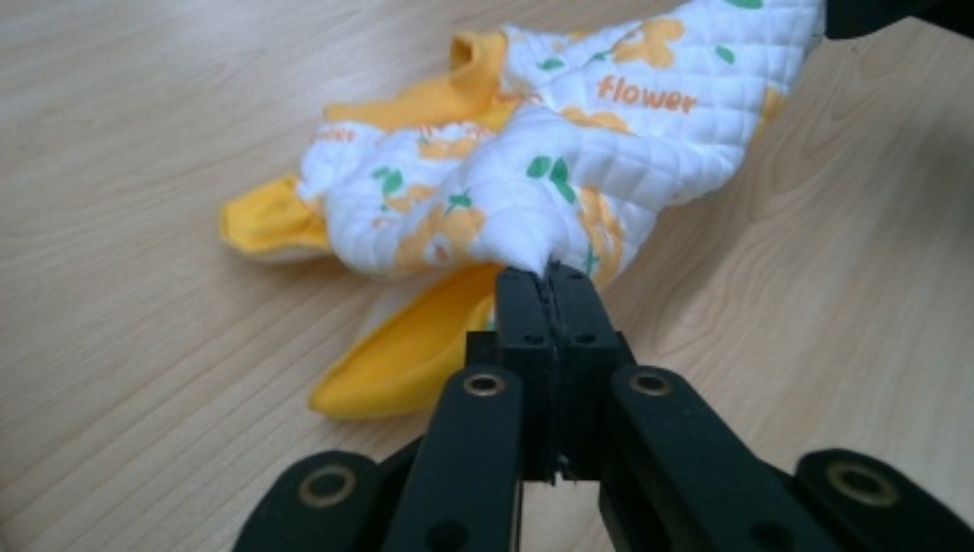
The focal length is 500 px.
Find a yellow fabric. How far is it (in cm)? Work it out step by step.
Location: (272, 226)
Edge pixels: (221, 236), (315, 212)
Span in pixels = √((315 - 221)² + (236 - 212)²) = 97 px
Actual span ≈ 3.9 cm
Distance = focal length · actual span / span in pixels = 500 · 3.9 / 97 = 20.1 cm
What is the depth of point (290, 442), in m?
0.167
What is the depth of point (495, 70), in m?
0.229
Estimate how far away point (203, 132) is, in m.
0.250
